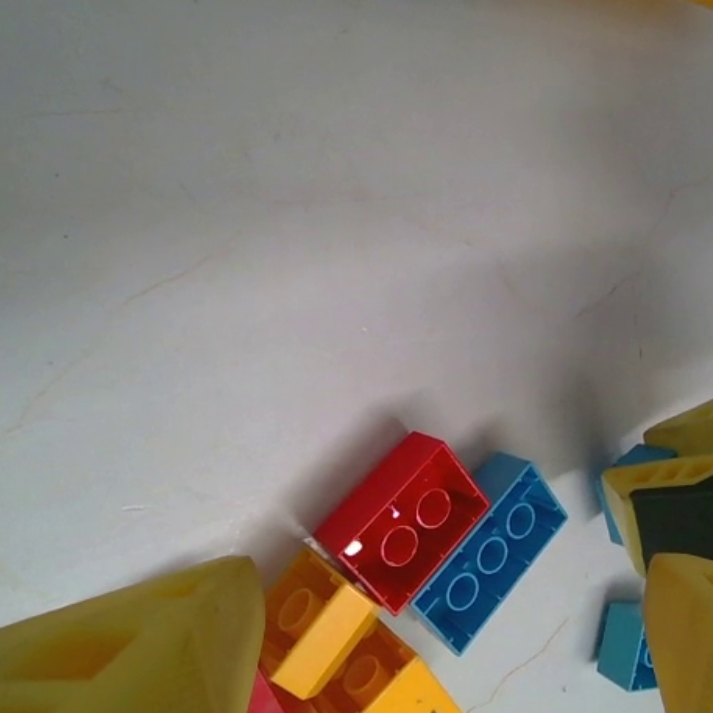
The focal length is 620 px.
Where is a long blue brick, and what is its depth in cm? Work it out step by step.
Pixel: (492, 551)
Opposite edges: (423, 622), (539, 473)
Size in the image = √((539 − 423)² + (622 − 473)²) = 189 px
Real size ≈ 6.4 cm
Distance from the camera = focal length × real size ÷ size in the image = 620 × 6.4 ÷ 189 = 21.0 cm
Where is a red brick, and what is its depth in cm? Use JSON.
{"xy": [406, 520], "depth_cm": 19.3}
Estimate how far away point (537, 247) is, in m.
0.241
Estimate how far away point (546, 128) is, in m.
0.239
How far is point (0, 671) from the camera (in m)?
0.062
